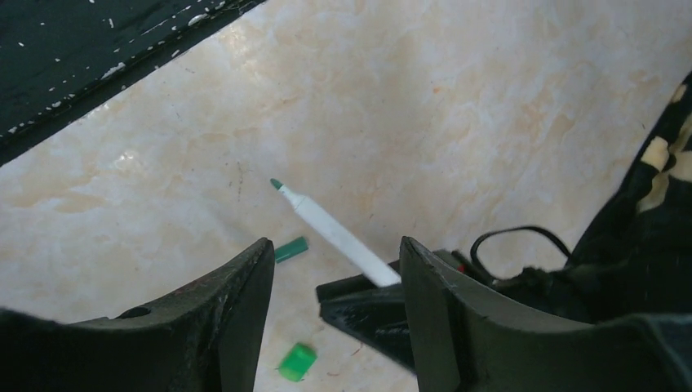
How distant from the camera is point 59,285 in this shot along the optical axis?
0.258 meters

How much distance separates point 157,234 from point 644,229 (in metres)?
0.514

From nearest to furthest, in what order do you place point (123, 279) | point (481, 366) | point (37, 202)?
1. point (481, 366)
2. point (37, 202)
3. point (123, 279)

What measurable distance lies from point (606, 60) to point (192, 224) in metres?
0.437

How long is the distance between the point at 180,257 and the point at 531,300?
0.254m

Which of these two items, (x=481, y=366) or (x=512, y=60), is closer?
(x=481, y=366)

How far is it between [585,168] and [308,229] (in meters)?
0.331

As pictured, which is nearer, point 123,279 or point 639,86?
point 123,279

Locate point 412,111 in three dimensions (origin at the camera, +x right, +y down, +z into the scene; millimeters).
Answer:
(58, -76, 310)

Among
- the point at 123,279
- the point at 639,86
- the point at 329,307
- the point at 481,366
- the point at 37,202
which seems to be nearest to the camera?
the point at 481,366

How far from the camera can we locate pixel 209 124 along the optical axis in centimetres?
25.9

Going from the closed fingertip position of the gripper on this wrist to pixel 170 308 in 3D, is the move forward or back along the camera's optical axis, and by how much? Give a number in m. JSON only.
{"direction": "back", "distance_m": 0.073}

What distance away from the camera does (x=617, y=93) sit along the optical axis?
386 millimetres

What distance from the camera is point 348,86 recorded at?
0.285 m

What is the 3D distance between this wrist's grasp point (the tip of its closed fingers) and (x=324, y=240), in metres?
0.173

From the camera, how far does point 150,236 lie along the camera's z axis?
0.269 metres

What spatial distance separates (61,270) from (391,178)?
26.9cm

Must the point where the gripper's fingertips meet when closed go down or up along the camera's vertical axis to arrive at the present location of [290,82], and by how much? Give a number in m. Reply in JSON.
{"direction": "up", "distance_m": 0.109}

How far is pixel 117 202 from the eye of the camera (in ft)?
0.834

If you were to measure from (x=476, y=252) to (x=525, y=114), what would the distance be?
0.499 feet

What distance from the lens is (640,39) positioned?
0.372 m

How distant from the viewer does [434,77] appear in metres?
0.307

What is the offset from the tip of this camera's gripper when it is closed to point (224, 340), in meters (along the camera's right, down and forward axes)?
(-0.025, 0.013, -0.065)

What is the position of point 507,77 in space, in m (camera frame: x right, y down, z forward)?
(0.153, -0.114, 0.332)

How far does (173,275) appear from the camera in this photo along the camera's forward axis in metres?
0.284

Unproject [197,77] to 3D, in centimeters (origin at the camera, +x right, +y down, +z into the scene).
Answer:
(-10.4, -8.5, 24.6)
